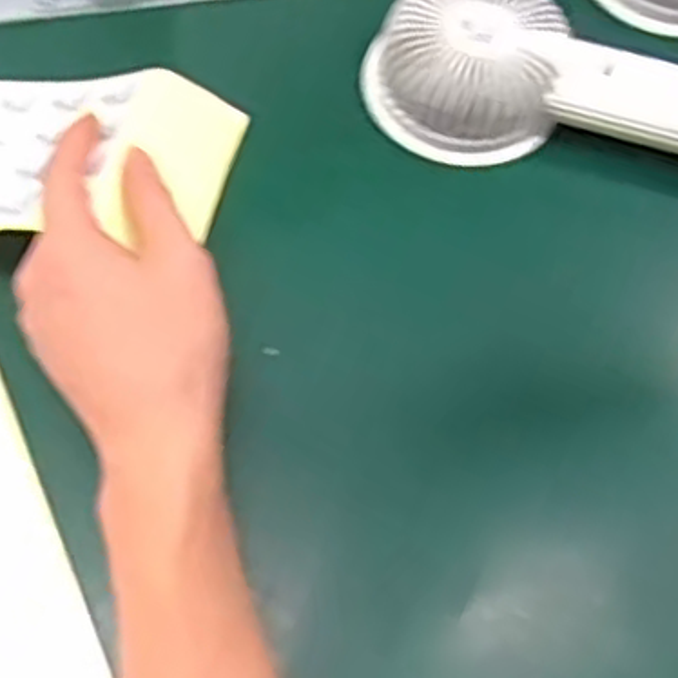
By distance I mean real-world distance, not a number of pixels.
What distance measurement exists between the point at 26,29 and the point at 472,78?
0.731ft

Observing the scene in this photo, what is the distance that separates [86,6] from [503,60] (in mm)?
209

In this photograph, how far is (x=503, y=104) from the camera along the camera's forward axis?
46.8 centimetres

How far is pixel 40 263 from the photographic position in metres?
0.38

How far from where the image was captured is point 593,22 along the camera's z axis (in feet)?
1.76

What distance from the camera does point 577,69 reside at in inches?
18.40

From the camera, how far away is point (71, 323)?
37.2 centimetres

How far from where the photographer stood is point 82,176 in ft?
1.35

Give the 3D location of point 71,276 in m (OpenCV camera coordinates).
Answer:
(-0.097, -0.023, 0.370)

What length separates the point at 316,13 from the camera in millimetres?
513

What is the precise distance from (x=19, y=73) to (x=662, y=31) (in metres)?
0.31

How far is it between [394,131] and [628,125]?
0.10 metres

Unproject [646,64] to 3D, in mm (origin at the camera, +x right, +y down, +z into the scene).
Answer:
(131, -119, 474)

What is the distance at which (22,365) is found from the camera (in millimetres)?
426

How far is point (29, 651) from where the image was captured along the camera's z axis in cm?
38.6

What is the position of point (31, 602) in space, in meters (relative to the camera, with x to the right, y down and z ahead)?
(-0.118, 0.102, 0.393)

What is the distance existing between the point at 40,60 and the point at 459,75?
20.4 centimetres

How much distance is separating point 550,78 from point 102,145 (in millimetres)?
194
